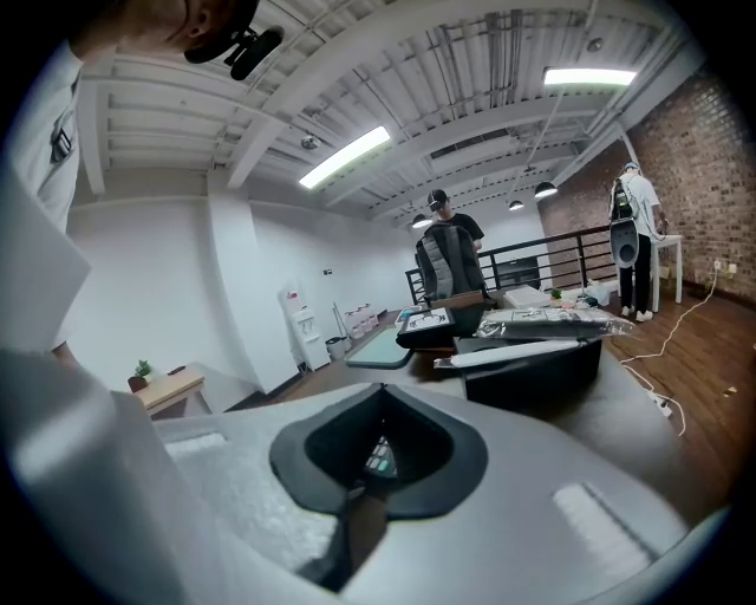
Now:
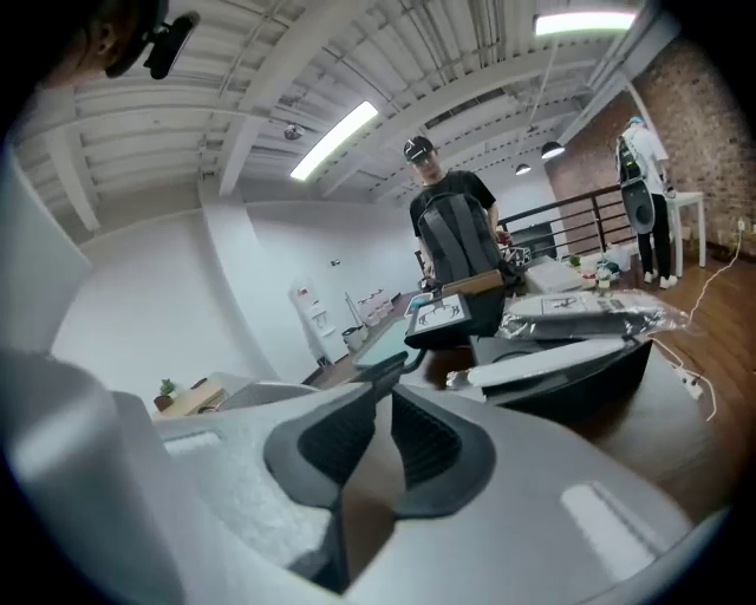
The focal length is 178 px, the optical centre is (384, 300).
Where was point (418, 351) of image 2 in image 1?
[407, 351]
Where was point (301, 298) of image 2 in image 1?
[290, 301]
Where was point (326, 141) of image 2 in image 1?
[338, 156]
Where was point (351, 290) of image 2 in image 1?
[339, 300]
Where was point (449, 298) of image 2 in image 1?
[437, 310]
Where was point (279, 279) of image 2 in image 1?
[271, 280]
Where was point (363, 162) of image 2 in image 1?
[368, 181]
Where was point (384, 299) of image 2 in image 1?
[370, 314]
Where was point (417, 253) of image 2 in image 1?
[408, 273]
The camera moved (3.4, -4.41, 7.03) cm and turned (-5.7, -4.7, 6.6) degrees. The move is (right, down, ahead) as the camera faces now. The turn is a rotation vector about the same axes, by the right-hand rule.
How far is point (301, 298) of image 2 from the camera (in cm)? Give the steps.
In image 1: (290, 301)
Lens distortion: small
Without the rotation = (290, 301) rotated by (5.7, 4.7, -6.6) degrees = (308, 293)
Shift in x = 308 - 301 = 7 px, too small to triangulate
Estimated depth ≈ 230.0 cm
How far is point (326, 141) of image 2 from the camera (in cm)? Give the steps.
In image 1: (338, 156)
Lens distortion: too large to triangulate
Estimated depth ≈ 132.8 cm
